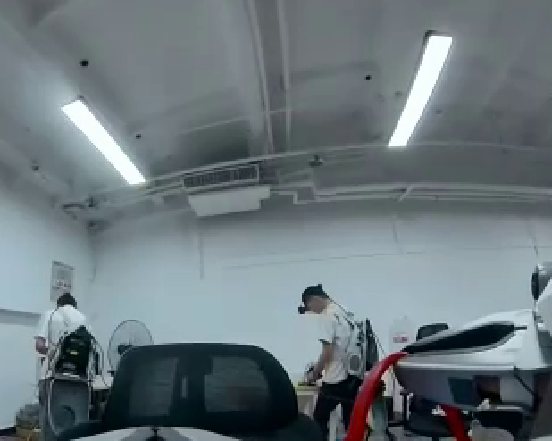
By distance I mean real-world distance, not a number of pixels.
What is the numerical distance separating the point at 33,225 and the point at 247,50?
3.005 meters

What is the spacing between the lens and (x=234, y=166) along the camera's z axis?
3.143 meters

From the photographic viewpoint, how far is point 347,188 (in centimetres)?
333.4

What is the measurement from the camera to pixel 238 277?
3539 mm

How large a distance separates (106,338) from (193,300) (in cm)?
145.9

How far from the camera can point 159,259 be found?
360.6 cm

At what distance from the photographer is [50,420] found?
96.7cm

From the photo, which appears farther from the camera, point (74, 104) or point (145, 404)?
point (74, 104)

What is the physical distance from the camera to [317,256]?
144.59 inches

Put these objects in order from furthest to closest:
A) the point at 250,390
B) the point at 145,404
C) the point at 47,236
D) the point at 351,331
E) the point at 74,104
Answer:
the point at 47,236 > the point at 351,331 > the point at 74,104 > the point at 250,390 > the point at 145,404

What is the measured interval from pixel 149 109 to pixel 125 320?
2.782m

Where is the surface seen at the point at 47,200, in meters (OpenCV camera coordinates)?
(-2.893, -0.446, 2.752)

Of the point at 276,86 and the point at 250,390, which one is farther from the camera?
the point at 276,86

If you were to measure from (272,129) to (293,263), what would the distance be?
165.0cm

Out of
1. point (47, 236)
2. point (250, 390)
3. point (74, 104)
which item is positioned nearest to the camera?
point (250, 390)

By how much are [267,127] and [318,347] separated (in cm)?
258.1

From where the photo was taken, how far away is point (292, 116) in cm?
334.9

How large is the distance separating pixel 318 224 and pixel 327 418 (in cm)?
240.1

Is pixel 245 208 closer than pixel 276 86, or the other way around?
pixel 276 86

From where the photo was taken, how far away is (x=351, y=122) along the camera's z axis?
361.0 centimetres

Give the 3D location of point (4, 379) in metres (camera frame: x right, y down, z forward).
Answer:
(-2.711, 1.576, 1.476)

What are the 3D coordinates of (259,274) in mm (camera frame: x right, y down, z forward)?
(-189, 687, 3569)

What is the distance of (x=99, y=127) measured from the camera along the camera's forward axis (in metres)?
1.868
